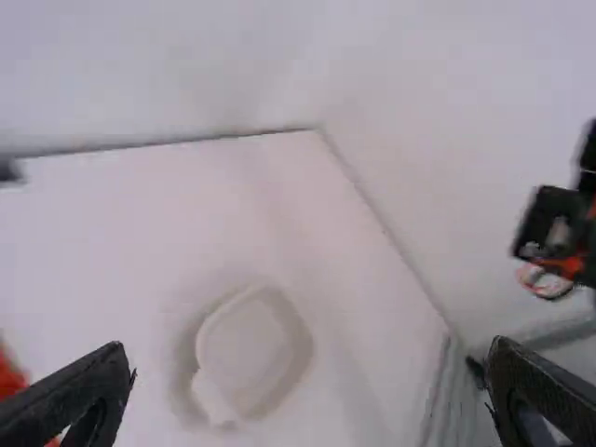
From the camera's point of view, how much farther is point [383, 375] than point [89, 32]? (in centimeters) Return JSON.
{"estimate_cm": 34.7}
Which is further off, point [433, 299] or point [331, 283]? Return JSON.
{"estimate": "point [433, 299]"}
what depth is point [578, 41] at
(in centimeters) Return JSON.
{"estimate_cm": 73.8}
Give the depth of point [211, 417] relative to the camera. (in centimeters) Return JSON.
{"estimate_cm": 40.0}
Camera distance of point [446, 174]? (in centimeters) Return JSON.
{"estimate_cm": 91.6}
I'd like to know the distance between point [446, 174] and point [433, 299]. (in centimeters) Return JSON.
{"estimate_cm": 34.9}
